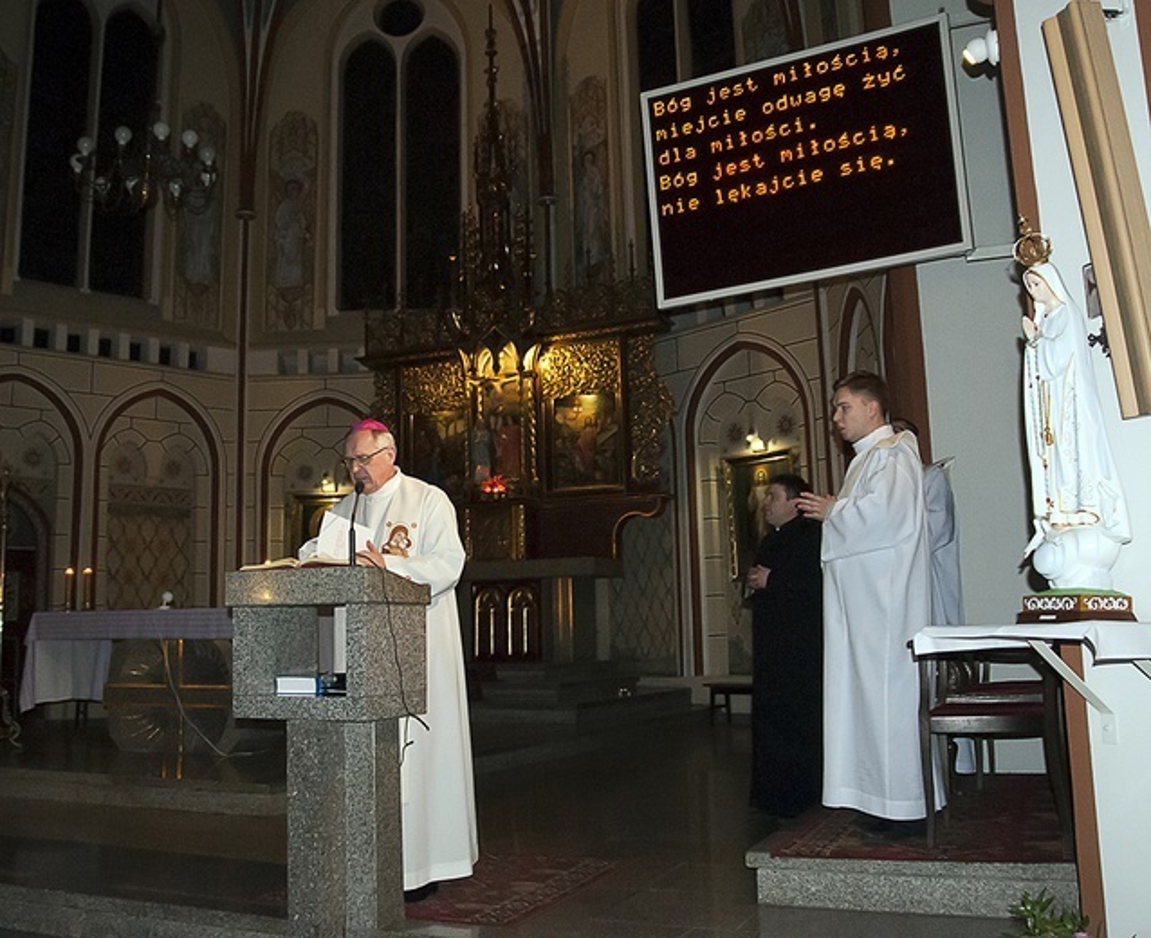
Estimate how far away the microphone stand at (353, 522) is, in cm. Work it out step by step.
Endpoints: (357, 481), (352, 566)
Actual span ~ 29.6 cm
Span in the image = sqrt((357 - 352)**2 + (566 - 481)**2) = 85 px
Focal length ~ 1110 px
Distance from the camera = focal length * actual span / span in the image = 1110 * 29.6 / 85 = 386.5 cm
